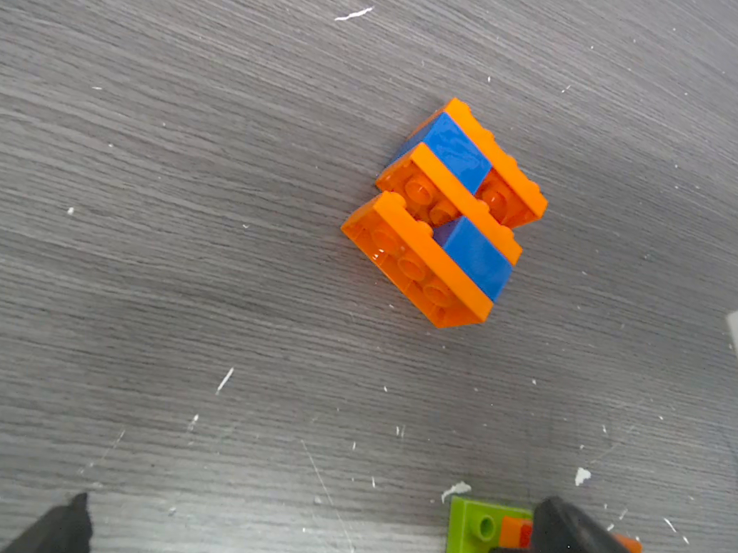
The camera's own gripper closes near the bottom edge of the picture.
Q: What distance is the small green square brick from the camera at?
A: Looks like 197 mm.
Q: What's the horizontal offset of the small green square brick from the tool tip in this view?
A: 72 mm right, more or less.
